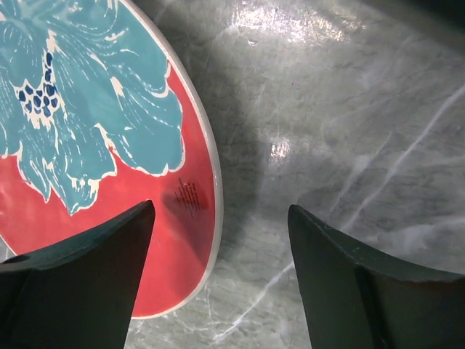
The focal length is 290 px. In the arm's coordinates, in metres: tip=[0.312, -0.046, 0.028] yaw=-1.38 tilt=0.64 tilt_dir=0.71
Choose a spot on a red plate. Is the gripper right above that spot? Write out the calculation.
Red plate: pixel (109, 145)
Where the gripper would land: (220, 210)
Gap right in the picture ~ -0.070 m
Gap up in the picture ~ 0.028 m
Picture right, in the arm's axes = (cos(yaw), sin(yaw)) = (cos(-1.38), sin(-1.38)) = (0.190, -0.982)
Picture up, in the arm's axes = (-sin(yaw), cos(yaw)) = (0.982, 0.190)
Move = gap right * picture right + gap up * picture up = -0.070 * (0.190, -0.982) + 0.028 * (0.982, 0.190) = (0.014, 0.074) m
Goal = tip + move = (0.312, -0.046) + (0.014, 0.074) = (0.326, 0.028) m
Distance to move = sqrt(0.014**2 + 0.074**2) = 0.075 m
Lined up (within 0.02 m)? 0.075 >= 0.02, so no
